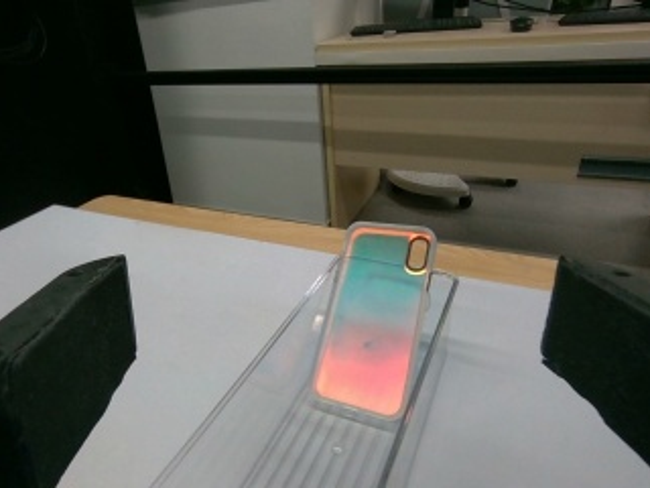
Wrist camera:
| straight-line distance the tray at (275, 405) to the surface at (612, 200) | 2.07 m. |
| measured distance the case at (376, 314) to the surface at (319, 462) | 0.11 m. |
| distance camera to the surface at (19, 375) | 0.06 m. |
| distance from camera to the case at (376, 314) | 0.34 m. |
| the surface at (222, 438) distance from viewpoint | 0.25 m. |
| the tray at (275, 405) depth from viewpoint | 0.30 m. |
| estimated 3D distance, the surface at (344, 214) to the surface at (488, 430) | 1.53 m. |
| range to the surface at (382, 173) | 2.21 m. |
